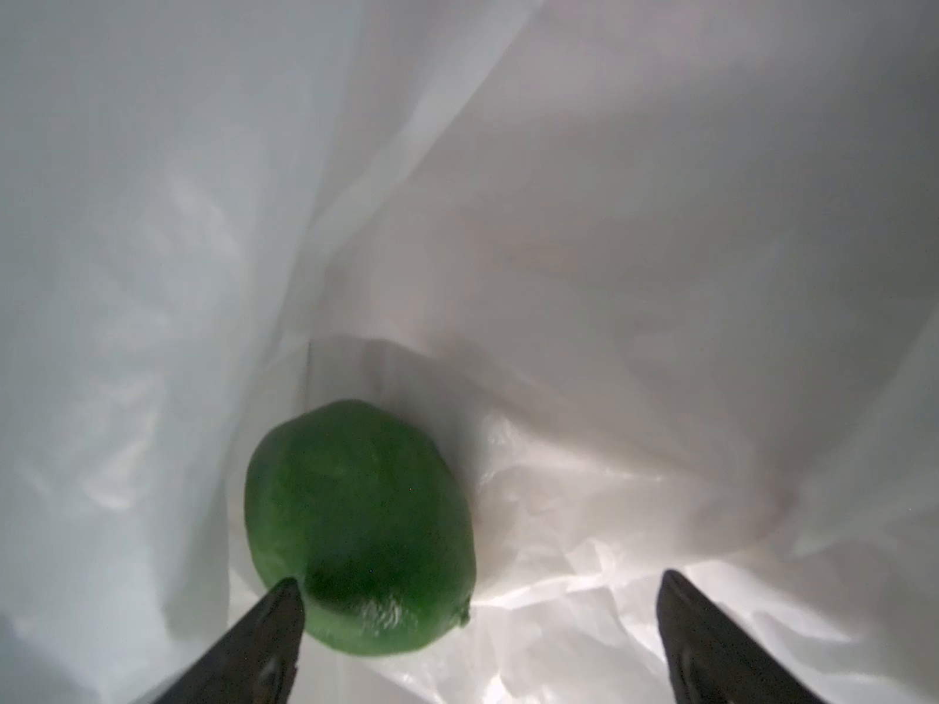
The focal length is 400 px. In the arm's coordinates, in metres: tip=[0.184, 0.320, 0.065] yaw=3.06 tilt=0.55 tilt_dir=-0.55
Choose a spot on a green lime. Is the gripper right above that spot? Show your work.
Green lime: pixel (358, 530)
Spot straight below the gripper: (538, 492)
Offset right in the picture: about -0.033 m
Offset up in the picture: about 0.005 m (measured in the arm's xy plane; from this camera angle, the point appears below the landing spot)
Picture right, in the arm's axes = (cos(yaw), sin(yaw)) = (cos(3.06), sin(3.06)) = (-0.997, 0.082)
Picture up, in the arm's axes = (-sin(yaw), cos(yaw)) = (-0.082, -0.997)
Move = offset right * picture right + offset up * picture up = -0.033 * (-0.997, 0.082) + 0.005 * (-0.082, -0.997) = (0.032, -0.008) m
New position = tip + move = (0.184, 0.320) + (0.032, -0.008) = (0.216, 0.312) m
Length of the move = sqrt(0.032^2 + (-0.008)^2) = 0.033 m
Lined up (within 0.02 m)? 0.033 >= 0.02, so no
